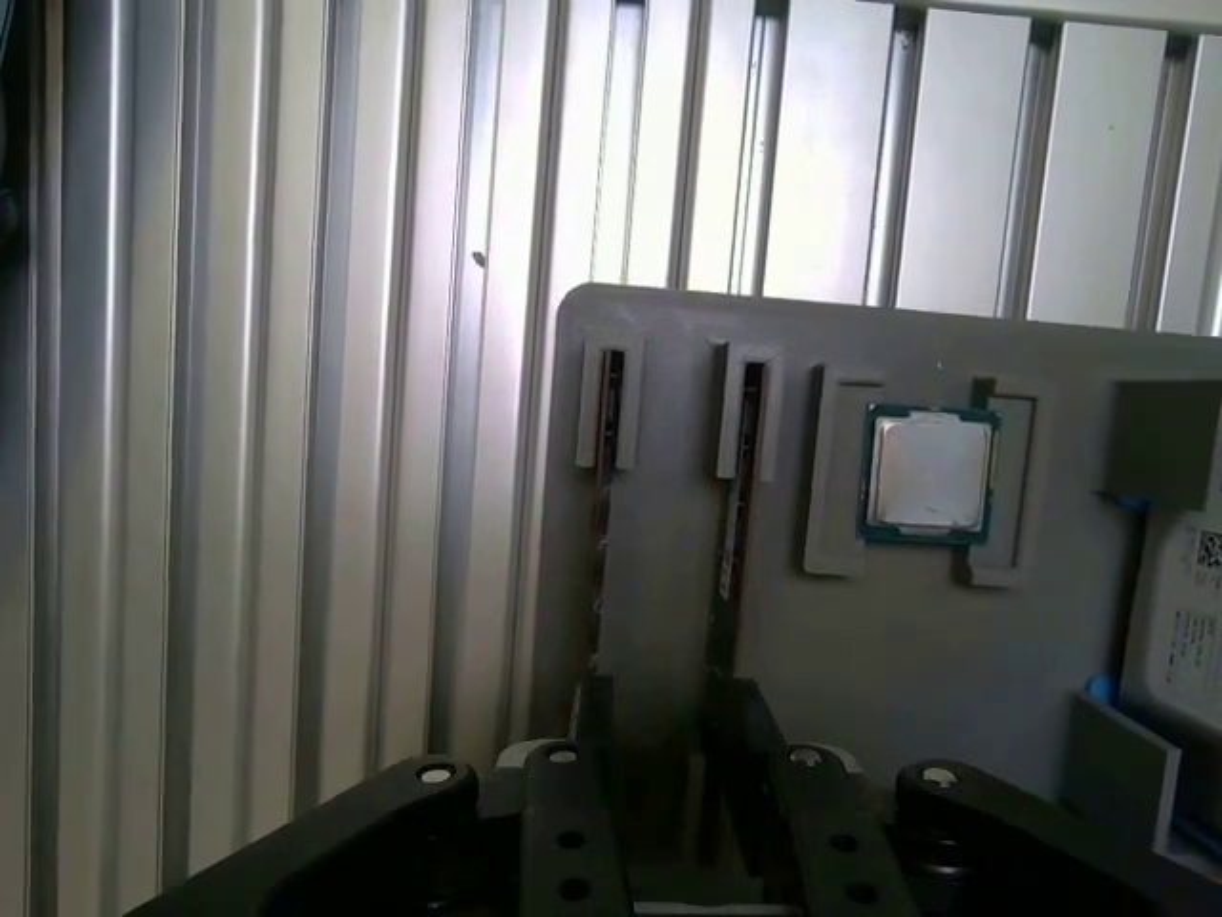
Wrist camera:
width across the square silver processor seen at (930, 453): 1.3 inches.
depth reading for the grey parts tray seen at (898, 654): 8.7 inches.
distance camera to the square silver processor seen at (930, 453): 8.0 inches.
